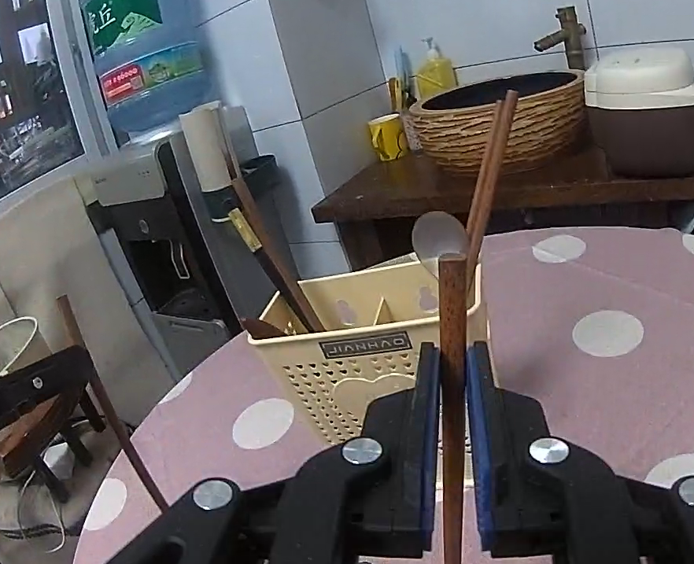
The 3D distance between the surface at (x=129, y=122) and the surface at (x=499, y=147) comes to 97 centimeters.
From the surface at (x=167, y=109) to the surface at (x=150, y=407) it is 77 centimeters.
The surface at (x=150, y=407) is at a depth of 123 centimeters.
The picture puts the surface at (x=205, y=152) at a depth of 91 centimeters.
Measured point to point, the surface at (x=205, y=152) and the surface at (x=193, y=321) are 42 centimeters apart.
